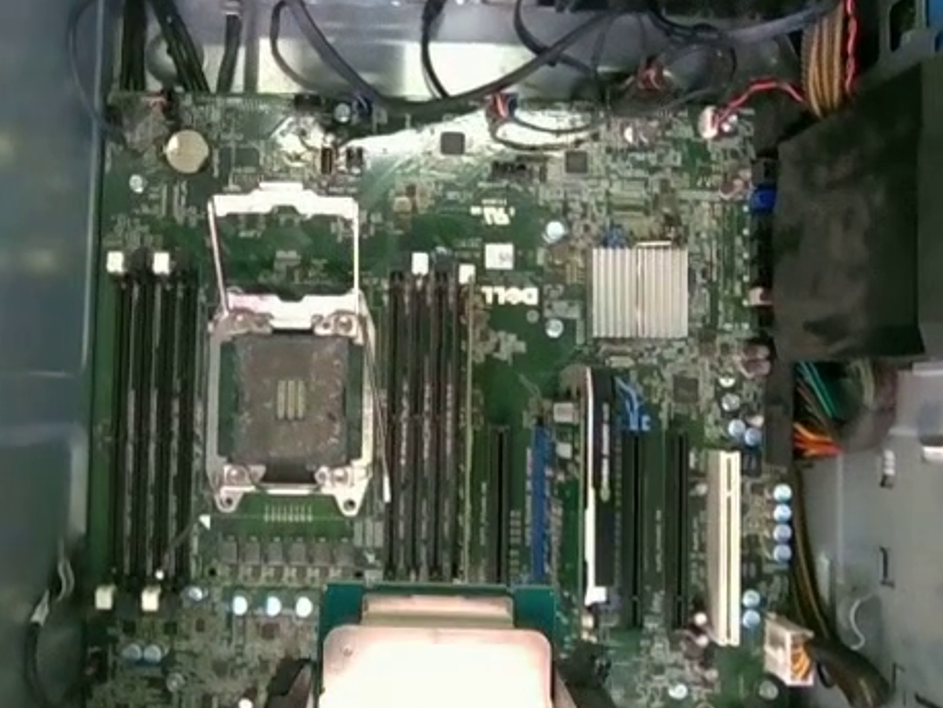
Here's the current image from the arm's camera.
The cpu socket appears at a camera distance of 15 inches.
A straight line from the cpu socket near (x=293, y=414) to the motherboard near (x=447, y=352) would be 3 inches long.
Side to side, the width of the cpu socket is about 3 inches.
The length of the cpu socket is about 5 inches.
